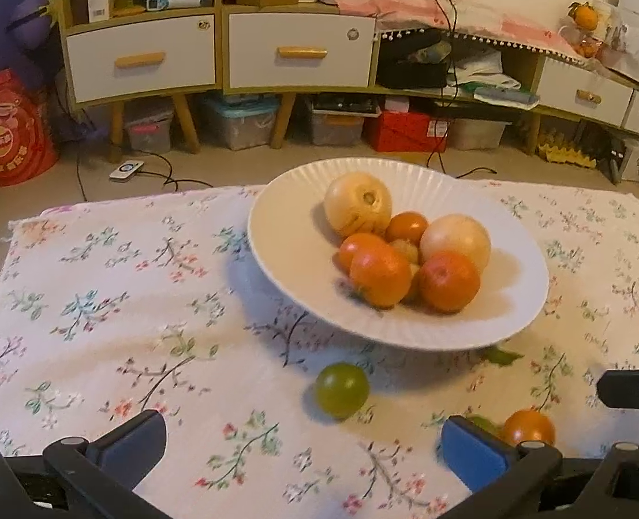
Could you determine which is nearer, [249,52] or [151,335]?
[151,335]

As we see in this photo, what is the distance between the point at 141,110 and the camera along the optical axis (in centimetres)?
102.2

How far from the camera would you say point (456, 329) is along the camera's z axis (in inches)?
9.21

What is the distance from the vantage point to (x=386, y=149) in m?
1.20

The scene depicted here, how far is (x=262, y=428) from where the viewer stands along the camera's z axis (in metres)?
0.21

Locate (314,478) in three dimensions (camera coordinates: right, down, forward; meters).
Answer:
(-0.002, 0.106, 0.190)

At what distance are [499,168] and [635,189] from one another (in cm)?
71.8

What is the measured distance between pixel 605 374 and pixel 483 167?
115.3 cm

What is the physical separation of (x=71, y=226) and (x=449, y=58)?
1.08 meters

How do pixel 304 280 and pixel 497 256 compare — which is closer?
pixel 304 280

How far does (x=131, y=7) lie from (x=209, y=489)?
108.6 cm

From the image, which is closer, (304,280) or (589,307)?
(304,280)

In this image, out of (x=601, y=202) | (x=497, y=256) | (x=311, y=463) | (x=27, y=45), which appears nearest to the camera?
(x=311, y=463)

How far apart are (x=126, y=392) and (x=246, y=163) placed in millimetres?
939

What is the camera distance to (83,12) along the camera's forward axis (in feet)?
2.66

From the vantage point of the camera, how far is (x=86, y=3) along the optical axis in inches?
31.37

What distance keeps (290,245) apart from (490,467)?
0.21 meters

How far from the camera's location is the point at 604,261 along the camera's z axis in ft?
1.17

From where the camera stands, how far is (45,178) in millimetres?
1018

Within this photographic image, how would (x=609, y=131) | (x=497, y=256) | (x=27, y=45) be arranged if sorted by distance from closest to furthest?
(x=497, y=256), (x=27, y=45), (x=609, y=131)

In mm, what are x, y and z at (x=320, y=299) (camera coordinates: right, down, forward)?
(0, 22, 235)

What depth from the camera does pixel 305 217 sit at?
31.4 cm

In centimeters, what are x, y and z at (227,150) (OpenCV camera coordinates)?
(-25.0, -30.5, 114.4)
